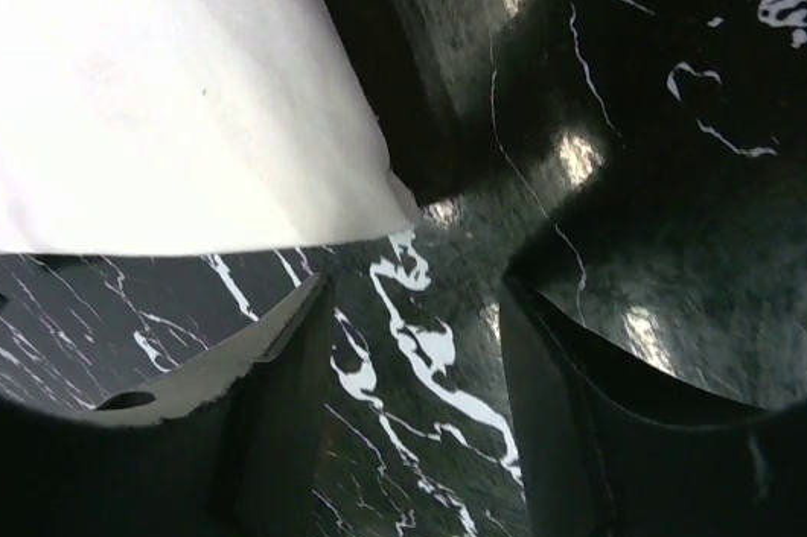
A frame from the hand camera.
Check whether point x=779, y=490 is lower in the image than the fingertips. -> Yes.
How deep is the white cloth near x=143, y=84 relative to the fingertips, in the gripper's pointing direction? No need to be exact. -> Something like 3 cm.
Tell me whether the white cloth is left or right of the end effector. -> From what I can see, left.
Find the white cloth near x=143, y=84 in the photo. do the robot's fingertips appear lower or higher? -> The robot's fingertips are lower in the photo.
